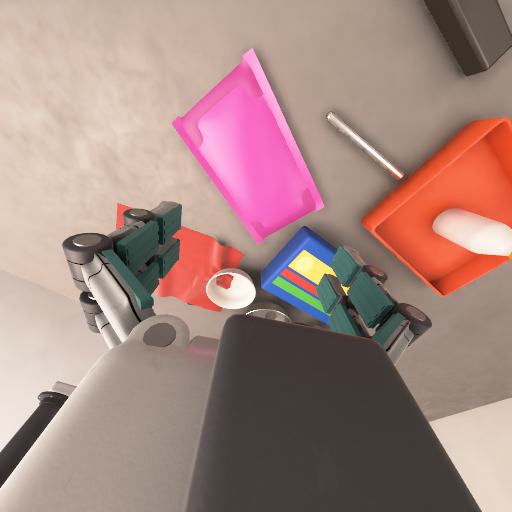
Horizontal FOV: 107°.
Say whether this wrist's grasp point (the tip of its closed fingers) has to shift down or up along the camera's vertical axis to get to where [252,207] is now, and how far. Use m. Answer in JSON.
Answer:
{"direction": "up", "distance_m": 0.093}

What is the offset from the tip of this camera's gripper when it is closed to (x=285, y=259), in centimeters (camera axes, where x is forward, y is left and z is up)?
(23.2, -6.0, -1.0)

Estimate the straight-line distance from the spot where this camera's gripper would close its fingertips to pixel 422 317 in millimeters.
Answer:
104

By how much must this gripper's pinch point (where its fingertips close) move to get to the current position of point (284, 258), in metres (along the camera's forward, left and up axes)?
(0.237, -0.058, -0.008)

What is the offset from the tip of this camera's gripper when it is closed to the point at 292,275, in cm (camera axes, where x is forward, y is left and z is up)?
(24.6, -7.7, -4.4)

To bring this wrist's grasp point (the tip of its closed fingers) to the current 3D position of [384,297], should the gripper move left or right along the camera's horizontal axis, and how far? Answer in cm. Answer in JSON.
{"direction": "right", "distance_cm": 6.6}

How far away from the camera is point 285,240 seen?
0.42m

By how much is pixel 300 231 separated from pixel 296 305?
0.578ft

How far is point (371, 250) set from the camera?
42.9 cm

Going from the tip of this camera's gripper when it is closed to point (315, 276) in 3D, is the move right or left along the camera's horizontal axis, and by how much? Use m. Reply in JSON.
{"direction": "right", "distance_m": 0.125}

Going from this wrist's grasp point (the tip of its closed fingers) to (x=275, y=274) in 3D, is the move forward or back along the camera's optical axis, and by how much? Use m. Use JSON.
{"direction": "forward", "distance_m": 0.246}

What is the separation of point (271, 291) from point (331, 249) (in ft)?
0.51

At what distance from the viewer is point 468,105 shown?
291 millimetres

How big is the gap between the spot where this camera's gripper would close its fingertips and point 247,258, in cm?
29.7

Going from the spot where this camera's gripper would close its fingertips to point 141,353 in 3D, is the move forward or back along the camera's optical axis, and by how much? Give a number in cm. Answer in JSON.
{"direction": "back", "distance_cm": 10.7}

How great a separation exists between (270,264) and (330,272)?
0.427 ft

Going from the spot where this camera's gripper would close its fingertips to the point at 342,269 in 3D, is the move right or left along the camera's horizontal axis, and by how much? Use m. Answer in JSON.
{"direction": "right", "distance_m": 0.061}

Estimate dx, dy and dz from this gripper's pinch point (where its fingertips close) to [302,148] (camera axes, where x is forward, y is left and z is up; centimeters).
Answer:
(17.6, -8.0, 18.4)

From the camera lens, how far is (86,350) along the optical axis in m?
1.16

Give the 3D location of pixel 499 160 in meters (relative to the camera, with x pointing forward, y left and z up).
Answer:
(0.321, -0.419, 0.164)
